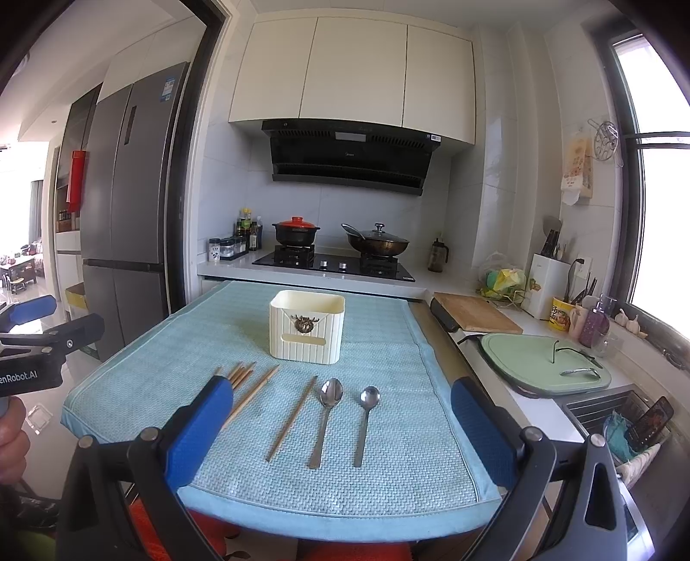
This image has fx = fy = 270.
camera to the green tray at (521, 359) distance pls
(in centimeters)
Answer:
Depth: 50.3 centimeters.
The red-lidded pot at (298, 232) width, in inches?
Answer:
Looks like 8.2 inches.
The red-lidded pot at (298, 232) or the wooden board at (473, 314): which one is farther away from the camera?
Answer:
The red-lidded pot is the more distant one.
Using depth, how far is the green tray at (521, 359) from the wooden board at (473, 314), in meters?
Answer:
Close to 0.272 meters.
